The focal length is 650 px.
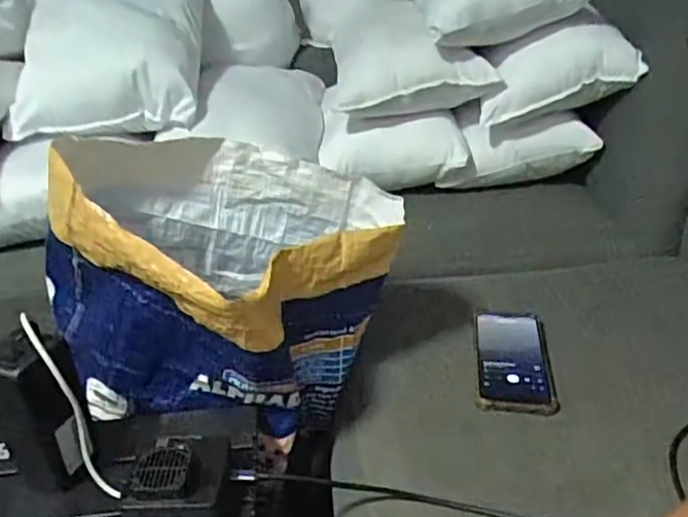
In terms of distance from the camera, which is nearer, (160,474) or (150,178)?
(160,474)

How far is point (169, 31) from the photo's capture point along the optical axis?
1.078m

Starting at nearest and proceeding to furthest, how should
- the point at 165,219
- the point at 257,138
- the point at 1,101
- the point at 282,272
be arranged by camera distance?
the point at 282,272 < the point at 165,219 < the point at 1,101 < the point at 257,138

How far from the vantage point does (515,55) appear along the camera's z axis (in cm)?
105.7

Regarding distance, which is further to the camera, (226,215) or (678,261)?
(678,261)

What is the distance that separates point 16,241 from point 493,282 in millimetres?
707

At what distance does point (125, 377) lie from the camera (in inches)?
24.46

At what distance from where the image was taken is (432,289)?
3.019ft

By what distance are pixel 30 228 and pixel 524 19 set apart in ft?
2.666

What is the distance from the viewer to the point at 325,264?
61.4cm

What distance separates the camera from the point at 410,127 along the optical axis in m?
1.116

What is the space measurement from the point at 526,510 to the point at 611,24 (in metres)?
0.791

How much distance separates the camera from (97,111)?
104.7 centimetres

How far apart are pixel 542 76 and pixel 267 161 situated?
21.60 inches

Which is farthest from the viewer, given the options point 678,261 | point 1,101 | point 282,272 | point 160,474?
point 1,101

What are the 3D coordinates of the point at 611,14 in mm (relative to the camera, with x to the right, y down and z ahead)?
(429, -390, 1047)

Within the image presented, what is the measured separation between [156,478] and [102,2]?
77.4 centimetres

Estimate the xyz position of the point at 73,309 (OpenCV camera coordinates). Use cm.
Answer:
(-26.5, 5.0, 64.1)

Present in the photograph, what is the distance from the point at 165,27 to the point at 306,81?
36.2 cm

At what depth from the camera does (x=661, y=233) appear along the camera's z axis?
946mm

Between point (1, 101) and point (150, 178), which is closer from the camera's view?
point (150, 178)

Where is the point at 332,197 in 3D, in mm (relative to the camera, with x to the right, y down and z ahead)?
(-13, -68, 723)

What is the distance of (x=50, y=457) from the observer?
56.1 cm
